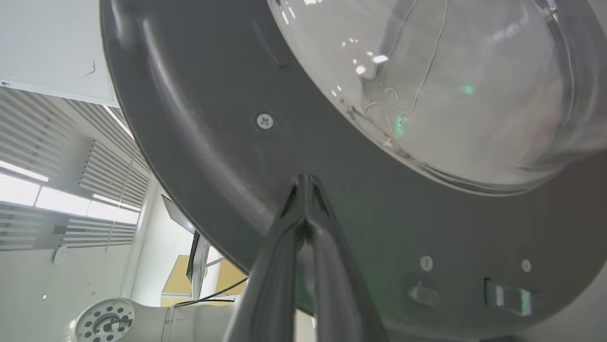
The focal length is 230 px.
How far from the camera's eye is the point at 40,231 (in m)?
1.81
